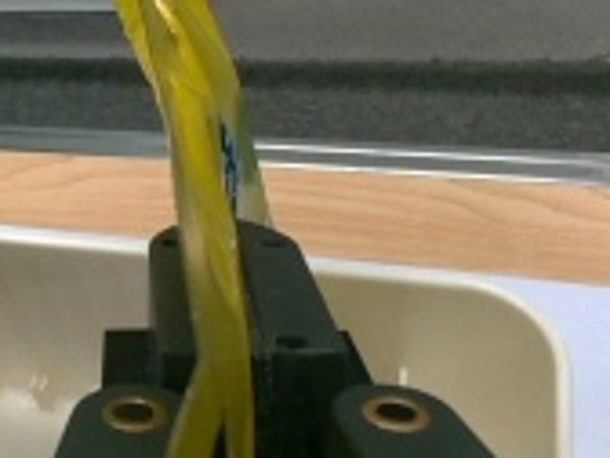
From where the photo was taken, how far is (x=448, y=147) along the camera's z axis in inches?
50.19

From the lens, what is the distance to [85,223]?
38.9cm

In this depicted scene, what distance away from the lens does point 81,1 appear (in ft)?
4.777

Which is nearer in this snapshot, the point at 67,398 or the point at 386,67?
the point at 67,398

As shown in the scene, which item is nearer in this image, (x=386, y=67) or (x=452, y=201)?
(x=452, y=201)

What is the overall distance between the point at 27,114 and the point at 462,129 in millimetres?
753

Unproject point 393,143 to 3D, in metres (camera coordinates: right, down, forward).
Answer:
(0.131, -0.133, 1.287)

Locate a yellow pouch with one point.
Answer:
(201,190)

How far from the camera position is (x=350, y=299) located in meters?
0.230

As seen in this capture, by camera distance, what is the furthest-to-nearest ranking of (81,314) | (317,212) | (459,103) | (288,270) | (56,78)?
(56,78)
(459,103)
(317,212)
(81,314)
(288,270)

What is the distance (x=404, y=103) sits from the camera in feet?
4.405

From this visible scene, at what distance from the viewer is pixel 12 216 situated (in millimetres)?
394

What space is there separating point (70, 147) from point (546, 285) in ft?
3.635

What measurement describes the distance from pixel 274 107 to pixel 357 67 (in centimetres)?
16.5

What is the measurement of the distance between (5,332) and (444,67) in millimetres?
1215

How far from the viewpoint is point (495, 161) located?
4.061 ft

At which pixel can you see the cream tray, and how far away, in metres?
(470, 347), 0.223 metres

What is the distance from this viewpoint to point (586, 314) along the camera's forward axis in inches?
12.62

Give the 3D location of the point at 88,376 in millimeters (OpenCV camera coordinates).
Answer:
(-79, 54, 279)
